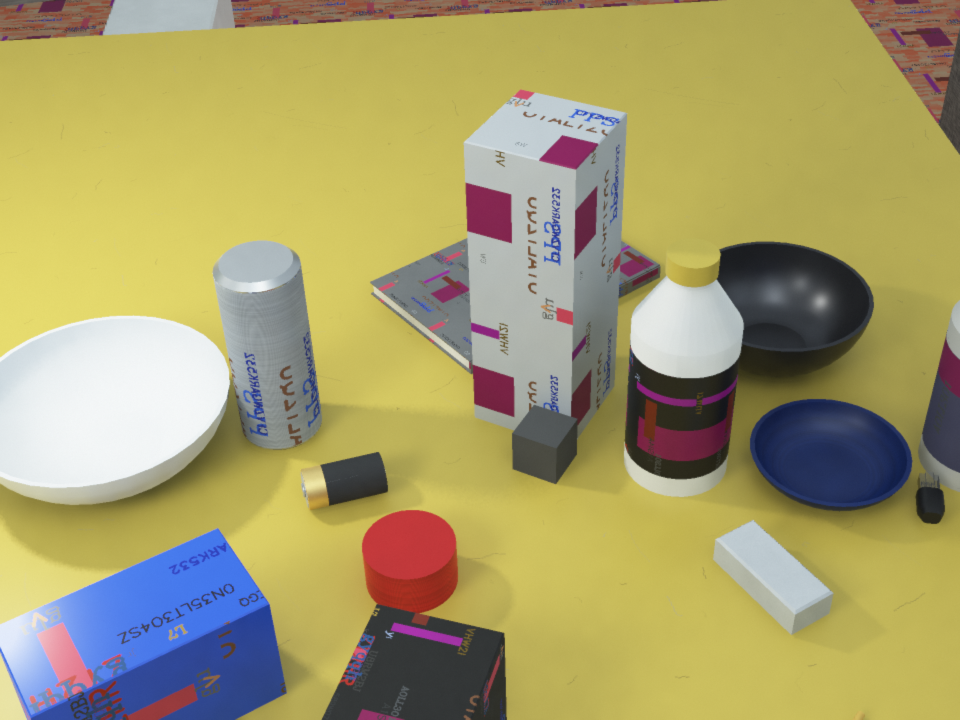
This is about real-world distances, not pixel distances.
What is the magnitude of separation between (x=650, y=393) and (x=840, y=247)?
32.6 centimetres

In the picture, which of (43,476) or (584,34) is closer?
(43,476)

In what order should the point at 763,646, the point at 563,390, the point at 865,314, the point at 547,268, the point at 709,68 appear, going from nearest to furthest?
1. the point at 763,646
2. the point at 547,268
3. the point at 563,390
4. the point at 865,314
5. the point at 709,68

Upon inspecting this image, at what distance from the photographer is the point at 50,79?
50.68 inches

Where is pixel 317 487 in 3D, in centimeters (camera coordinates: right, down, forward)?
(-9.9, 7.8, 80.0)

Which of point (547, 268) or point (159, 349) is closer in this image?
point (547, 268)

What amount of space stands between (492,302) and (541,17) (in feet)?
2.121

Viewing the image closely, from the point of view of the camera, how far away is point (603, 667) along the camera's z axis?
2.347ft

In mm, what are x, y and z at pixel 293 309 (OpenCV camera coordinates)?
(-113, -31, 796)

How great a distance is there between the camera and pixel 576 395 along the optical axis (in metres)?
0.831

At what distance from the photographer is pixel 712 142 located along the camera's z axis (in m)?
1.155

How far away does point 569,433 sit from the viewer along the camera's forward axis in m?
0.822

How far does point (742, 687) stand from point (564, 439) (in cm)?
19.1

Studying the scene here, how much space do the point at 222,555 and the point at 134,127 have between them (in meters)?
0.635

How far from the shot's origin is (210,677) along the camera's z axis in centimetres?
66.6

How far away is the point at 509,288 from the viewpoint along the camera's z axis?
31.30 inches

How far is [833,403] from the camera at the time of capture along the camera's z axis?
84.7 cm
